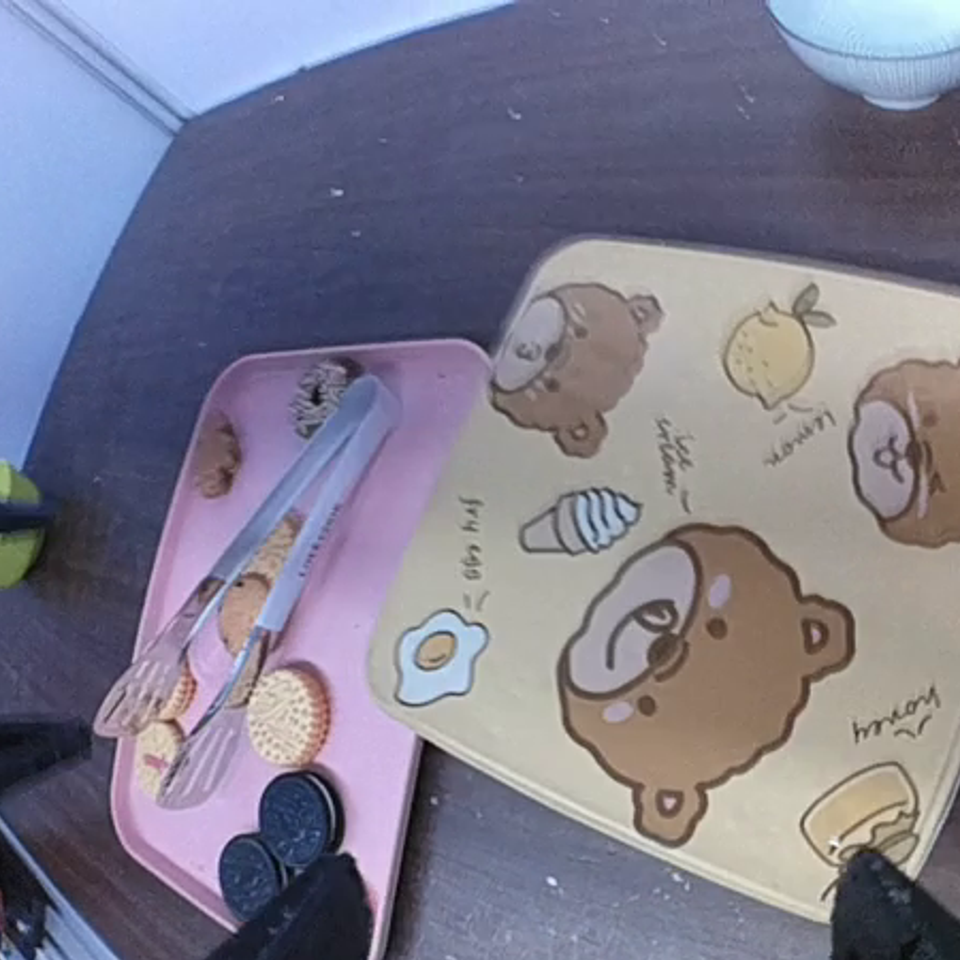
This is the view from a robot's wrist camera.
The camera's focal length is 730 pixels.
[request] Fingertip proximity: the pink tray at [438, 378] or the lid at [705, 596]?
[reply] The lid sits closer.
[request] How far left or right should I steer the arm to line up with the tan cookie at [286, 713] in m?
[reply] Maybe 0.141 meters left.
[request] How much approach distance remains between the fingertips and the tan cookie at [286, 713] in m?
[reply] Around 0.182 meters to go.
